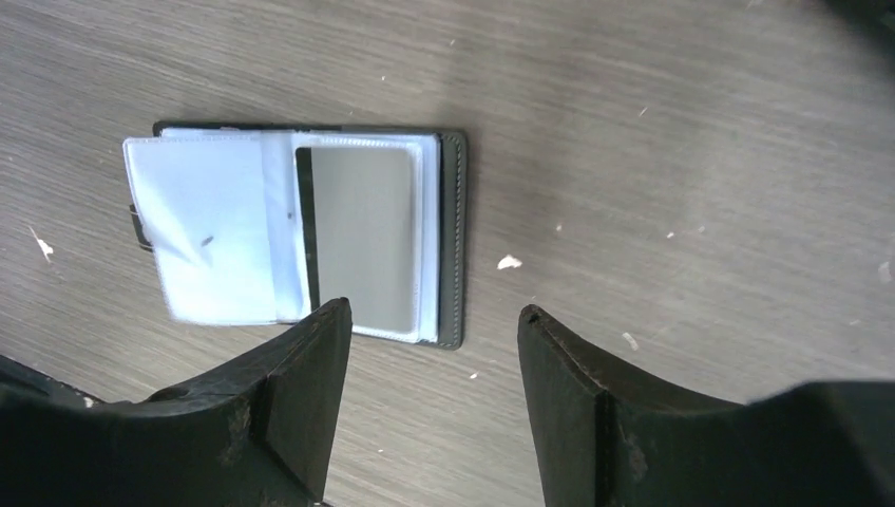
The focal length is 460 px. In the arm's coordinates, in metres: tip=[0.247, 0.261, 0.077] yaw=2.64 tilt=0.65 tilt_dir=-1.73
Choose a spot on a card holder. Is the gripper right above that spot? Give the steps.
Card holder: pixel (356, 245)
Going straight down, the gripper lands at: (470, 261)
Offset right in the picture ≈ -0.054 m
Offset up in the picture ≈ 0.007 m
Picture right, in the arm's axes = (cos(yaw), sin(yaw)) = (cos(2.64), sin(2.64)) = (-0.877, 0.481)
Picture up, in the arm's axes = (-sin(yaw), cos(yaw)) = (-0.481, -0.877)
Move = offset right · picture right + offset up · picture up = -0.054 · (-0.877, 0.481) + 0.007 · (-0.481, -0.877) = (0.044, -0.032) m
Goal = tip + move = (0.247, 0.261) + (0.044, -0.032) = (0.291, 0.229) m
Distance to move = √(0.044² + (-0.032)²) = 0.054 m
Lined up (within 0.02 m)? 0.054 ≥ 0.02, so no
